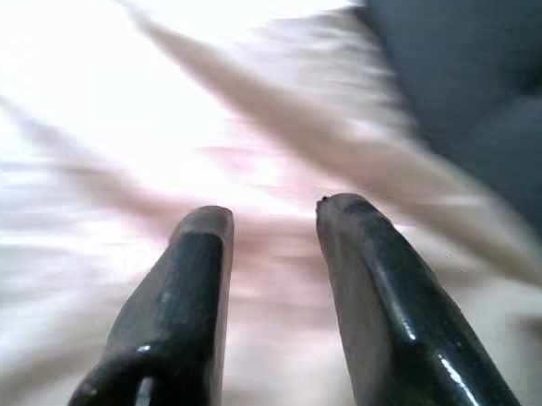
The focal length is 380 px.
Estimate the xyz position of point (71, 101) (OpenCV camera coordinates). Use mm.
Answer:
(-110, -56, 202)

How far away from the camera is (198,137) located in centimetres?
22.0

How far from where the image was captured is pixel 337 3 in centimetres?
33.3

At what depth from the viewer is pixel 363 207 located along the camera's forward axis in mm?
81

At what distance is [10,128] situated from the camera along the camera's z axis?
187 millimetres

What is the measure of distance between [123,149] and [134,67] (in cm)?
6.9

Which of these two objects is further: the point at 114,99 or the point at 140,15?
the point at 140,15

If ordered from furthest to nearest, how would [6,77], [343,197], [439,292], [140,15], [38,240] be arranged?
[140,15]
[6,77]
[38,240]
[343,197]
[439,292]

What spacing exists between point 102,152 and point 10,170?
41 mm

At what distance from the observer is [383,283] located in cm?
6.2

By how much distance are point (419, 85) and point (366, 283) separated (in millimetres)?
315

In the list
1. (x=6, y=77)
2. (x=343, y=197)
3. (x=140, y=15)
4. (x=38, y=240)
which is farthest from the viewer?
(x=140, y=15)

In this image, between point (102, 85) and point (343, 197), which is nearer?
point (343, 197)

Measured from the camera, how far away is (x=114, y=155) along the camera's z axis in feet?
0.62

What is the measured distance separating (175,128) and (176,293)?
173 mm

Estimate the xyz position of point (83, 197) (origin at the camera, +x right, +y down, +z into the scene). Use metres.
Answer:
(-0.087, -0.003, 0.172)

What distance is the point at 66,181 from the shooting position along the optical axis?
173 mm

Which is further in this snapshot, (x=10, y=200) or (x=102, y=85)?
(x=102, y=85)

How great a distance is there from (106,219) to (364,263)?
5.59 inches

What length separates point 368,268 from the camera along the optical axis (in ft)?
0.22

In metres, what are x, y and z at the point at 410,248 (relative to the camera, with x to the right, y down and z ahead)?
(0.026, 0.009, 0.070)

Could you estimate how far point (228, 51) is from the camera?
0.26 meters

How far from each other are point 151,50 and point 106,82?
44 millimetres
